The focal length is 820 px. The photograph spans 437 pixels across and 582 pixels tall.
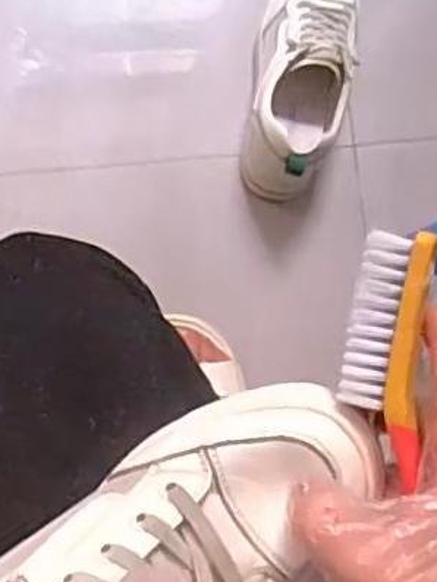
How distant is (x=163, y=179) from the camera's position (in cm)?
73.9

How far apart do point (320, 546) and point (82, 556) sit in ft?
0.27

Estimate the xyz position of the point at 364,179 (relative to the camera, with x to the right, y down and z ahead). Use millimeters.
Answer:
(140, -107, 801)

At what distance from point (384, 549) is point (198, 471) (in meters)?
0.07

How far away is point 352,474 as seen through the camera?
12.13 inches

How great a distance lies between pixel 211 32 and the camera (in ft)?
2.74

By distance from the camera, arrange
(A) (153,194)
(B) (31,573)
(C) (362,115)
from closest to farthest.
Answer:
(B) (31,573)
(A) (153,194)
(C) (362,115)

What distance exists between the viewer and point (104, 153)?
0.81 metres

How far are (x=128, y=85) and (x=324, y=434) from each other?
0.57m

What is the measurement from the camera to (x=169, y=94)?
83.0 cm

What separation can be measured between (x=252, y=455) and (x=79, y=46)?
0.57m

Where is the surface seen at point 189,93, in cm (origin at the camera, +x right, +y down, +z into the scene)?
(-2.9, -19.8, 84.0)

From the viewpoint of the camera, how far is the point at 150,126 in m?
0.83

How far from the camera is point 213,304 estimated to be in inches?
30.23

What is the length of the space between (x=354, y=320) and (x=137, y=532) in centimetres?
11.1

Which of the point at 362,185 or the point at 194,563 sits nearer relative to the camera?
the point at 194,563

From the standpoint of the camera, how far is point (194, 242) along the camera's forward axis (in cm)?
75.6

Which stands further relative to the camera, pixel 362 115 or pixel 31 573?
pixel 362 115

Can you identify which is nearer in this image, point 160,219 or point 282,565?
point 282,565

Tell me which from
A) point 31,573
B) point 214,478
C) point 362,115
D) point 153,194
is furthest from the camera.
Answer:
point 362,115

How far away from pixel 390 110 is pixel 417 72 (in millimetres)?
49

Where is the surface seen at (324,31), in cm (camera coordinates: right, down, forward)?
(9.4, -22.8, 74.1)

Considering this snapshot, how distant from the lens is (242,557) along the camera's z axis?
30.4 cm
